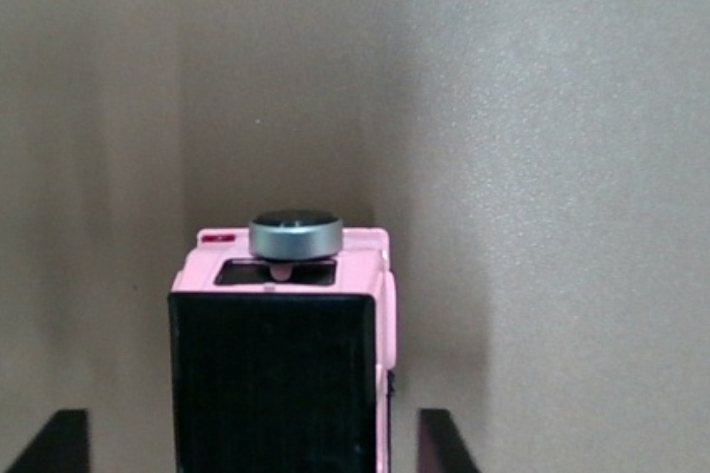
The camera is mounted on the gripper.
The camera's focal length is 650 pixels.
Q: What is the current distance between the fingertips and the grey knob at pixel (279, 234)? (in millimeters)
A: 60
